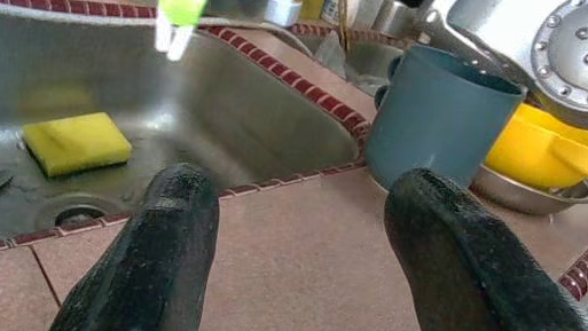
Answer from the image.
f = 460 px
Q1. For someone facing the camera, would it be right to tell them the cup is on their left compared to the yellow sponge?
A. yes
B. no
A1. A

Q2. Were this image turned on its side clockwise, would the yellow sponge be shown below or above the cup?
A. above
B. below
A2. A

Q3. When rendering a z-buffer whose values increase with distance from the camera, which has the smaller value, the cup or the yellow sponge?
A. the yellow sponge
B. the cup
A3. B

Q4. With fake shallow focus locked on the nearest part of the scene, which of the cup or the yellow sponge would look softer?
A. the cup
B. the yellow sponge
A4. B

